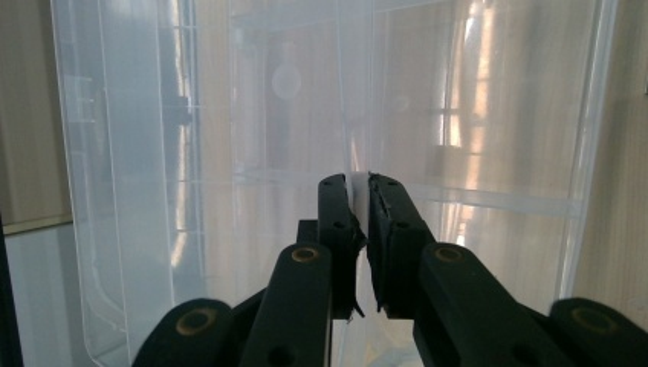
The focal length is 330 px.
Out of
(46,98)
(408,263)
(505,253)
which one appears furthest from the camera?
(46,98)

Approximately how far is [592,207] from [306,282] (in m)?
0.239

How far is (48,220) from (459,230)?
51.07 inches

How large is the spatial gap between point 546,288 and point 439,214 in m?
0.089

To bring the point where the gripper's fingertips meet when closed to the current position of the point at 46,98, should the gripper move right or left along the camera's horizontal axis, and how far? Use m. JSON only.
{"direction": "left", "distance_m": 0.895}

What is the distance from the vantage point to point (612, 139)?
8.18 inches

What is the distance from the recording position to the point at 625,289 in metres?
0.211

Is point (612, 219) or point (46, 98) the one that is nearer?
point (612, 219)

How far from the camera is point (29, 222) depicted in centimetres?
103.6

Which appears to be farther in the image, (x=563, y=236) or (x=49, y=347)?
(x=49, y=347)

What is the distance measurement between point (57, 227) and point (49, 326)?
12.87 inches

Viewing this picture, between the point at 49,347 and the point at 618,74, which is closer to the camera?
the point at 618,74

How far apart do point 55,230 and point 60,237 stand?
1.18 inches

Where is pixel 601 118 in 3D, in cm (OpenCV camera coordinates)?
(17.9, -4.1, 21.1)

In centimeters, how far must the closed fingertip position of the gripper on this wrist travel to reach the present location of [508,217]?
18.5

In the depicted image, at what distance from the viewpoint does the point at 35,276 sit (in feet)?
3.400

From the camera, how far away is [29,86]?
3.320 feet

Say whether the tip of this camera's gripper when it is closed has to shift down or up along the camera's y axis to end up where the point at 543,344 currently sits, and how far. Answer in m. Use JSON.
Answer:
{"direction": "down", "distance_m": 0.018}

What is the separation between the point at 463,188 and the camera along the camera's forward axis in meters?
0.258

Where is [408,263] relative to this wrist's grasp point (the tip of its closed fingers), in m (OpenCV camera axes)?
(0.010, 0.013, -0.032)

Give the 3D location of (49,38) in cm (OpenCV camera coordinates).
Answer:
(-86.7, -45.3, 104.1)

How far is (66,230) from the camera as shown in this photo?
1.094m

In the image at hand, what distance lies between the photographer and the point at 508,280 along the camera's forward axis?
25.1 centimetres

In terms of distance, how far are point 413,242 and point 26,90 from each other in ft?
4.423

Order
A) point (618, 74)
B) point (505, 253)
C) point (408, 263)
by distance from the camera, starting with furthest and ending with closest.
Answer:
1. point (505, 253)
2. point (618, 74)
3. point (408, 263)

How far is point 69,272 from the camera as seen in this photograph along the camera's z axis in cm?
111.0

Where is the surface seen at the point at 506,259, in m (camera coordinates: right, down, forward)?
(0.139, 0.059, 0.249)
